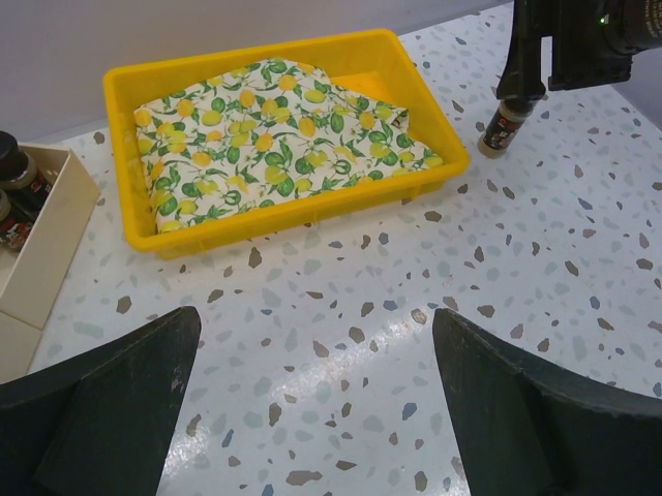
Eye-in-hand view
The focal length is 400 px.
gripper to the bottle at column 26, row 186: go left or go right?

left

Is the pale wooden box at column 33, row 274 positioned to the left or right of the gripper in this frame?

left

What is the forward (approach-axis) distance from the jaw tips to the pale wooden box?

14.8 centimeters

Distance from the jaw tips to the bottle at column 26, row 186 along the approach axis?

22.1 centimeters

